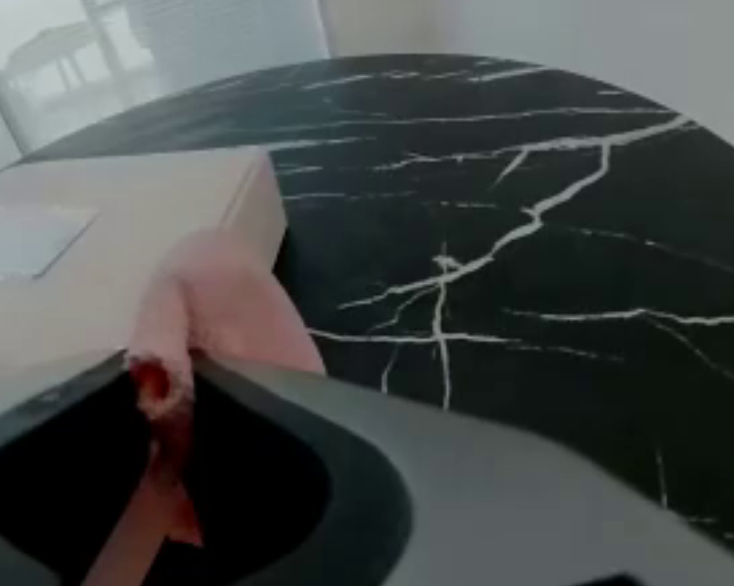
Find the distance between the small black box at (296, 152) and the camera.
No small black box in view, so I can't say.
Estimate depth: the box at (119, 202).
17.5 centimeters
